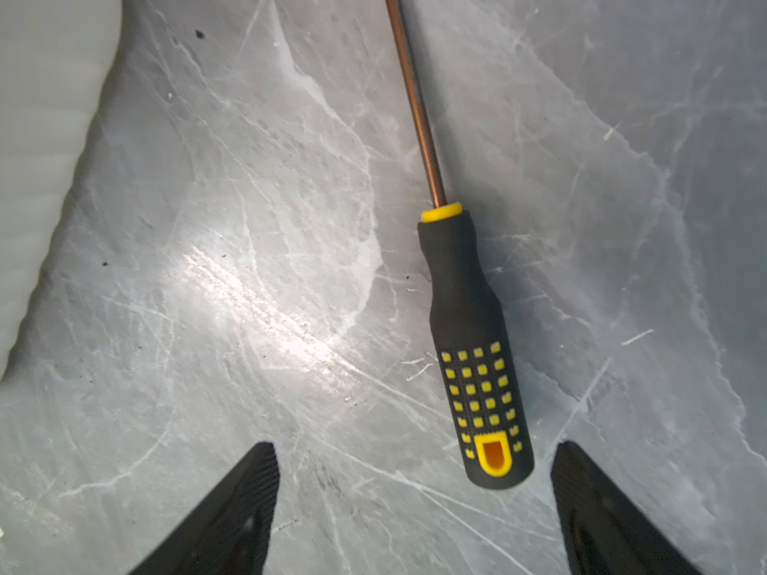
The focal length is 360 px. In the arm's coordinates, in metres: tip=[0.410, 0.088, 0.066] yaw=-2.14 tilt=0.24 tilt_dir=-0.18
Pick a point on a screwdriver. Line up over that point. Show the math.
Screwdriver: pixel (467, 318)
Spot straight below the gripper: (433, 357)
Offset right in the picture ~ 0.012 m
Offset up in the picture ~ 0.027 m
Picture right, in the arm's axes = (cos(yaw), sin(yaw)) = (cos(-2.14), sin(-2.14)) = (-0.539, -0.842)
Picture up, in the arm's axes = (-sin(yaw), cos(yaw)) = (0.842, -0.539)
Move = offset right * picture right + offset up * picture up = 0.012 * (-0.539, -0.842) + 0.027 * (0.842, -0.539) = (0.016, -0.025) m
Goal = tip + move = (0.410, 0.088) + (0.016, -0.025) = (0.426, 0.063) m
Distance to move = sqrt(0.016**2 + (-0.025)**2) = 0.030 m
Lined up before moving (within 0.02 m)? 0.030 >= 0.02, so no
